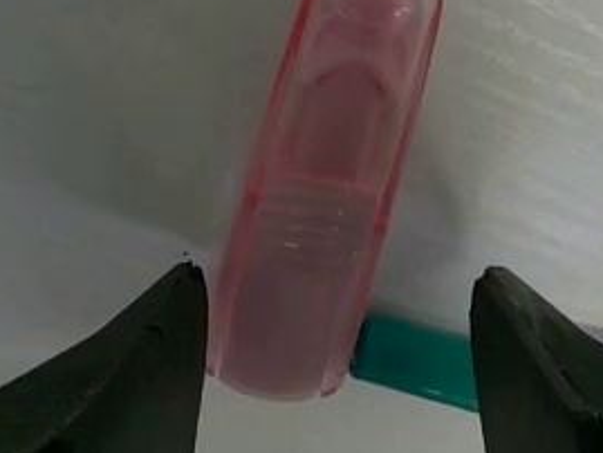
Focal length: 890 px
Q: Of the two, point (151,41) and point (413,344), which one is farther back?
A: point (413,344)
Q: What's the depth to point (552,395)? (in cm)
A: 9.0cm
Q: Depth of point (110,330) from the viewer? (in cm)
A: 11.4cm
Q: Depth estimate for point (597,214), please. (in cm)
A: 15.4cm
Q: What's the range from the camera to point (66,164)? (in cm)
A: 15.2cm
